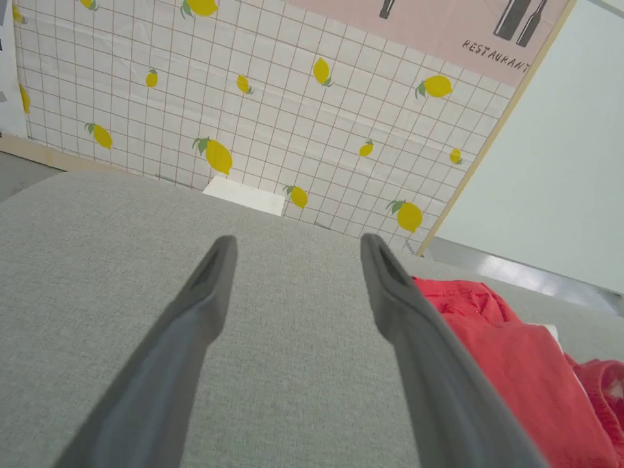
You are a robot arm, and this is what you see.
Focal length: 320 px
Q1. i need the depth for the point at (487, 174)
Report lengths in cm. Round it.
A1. 109 cm

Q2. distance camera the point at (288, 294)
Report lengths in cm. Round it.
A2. 30 cm

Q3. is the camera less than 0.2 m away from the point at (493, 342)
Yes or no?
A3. No

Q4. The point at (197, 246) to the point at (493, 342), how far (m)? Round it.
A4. 0.28 m

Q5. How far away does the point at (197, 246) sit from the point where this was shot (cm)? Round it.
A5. 32 cm

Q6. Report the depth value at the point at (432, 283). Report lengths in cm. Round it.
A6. 36 cm

